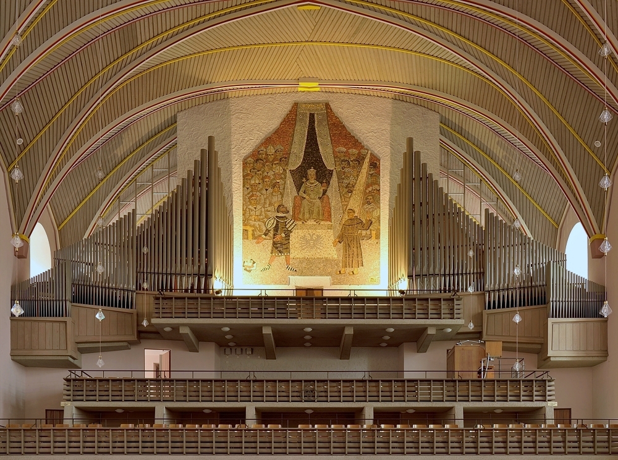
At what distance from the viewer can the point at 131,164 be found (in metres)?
46.4

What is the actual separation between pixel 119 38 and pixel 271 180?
7.85 m

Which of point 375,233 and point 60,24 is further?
point 375,233

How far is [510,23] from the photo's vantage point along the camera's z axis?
3316 cm

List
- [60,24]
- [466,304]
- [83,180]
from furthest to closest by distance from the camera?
[83,180]
[466,304]
[60,24]

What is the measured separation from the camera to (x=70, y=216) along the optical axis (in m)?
44.6

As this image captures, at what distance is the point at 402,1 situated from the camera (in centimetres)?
3409

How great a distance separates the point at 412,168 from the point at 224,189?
6795 mm

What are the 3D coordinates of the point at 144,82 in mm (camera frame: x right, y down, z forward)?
(-5781, -5193, 39750)

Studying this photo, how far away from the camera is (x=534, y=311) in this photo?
3712cm

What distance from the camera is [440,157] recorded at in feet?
154

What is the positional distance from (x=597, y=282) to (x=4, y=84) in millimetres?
19902

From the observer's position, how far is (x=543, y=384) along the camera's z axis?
3494 centimetres

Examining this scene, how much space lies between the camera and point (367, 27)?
36938 millimetres

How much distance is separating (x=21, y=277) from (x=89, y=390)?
5461mm

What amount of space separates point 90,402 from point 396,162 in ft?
45.4

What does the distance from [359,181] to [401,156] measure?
1.81 m

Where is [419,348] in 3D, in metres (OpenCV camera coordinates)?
(3.76, 4.02, 38.28)

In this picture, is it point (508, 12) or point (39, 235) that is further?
point (39, 235)

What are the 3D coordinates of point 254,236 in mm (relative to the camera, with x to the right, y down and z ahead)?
(-1942, 230, 40062)

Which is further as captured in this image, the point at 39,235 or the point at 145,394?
the point at 39,235

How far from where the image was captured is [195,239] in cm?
3772

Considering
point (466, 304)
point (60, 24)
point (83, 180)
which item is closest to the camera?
point (60, 24)
